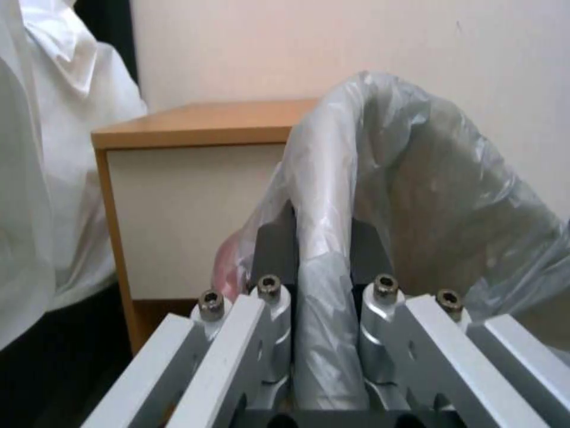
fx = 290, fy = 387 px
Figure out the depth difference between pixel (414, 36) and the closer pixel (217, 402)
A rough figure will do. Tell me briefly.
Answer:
Around 20 in, I think.
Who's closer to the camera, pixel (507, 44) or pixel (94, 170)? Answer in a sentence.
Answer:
Pixel (94, 170) is closer.
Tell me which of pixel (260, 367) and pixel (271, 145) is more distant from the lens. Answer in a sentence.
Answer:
Pixel (271, 145) is farther.
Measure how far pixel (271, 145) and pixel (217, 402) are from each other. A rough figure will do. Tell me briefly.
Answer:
10 in or so.
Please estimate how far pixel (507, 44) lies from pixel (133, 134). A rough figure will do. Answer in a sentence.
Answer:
That's roughly 26 in.
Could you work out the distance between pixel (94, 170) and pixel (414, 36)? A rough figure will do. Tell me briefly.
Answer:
23 in
